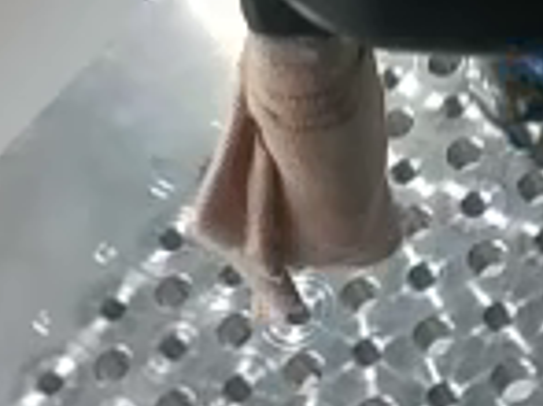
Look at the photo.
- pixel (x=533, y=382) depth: 213 mm.
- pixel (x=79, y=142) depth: 295 mm.
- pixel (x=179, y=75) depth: 295 mm.
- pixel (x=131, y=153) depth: 286 mm.
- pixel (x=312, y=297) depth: 243 mm.
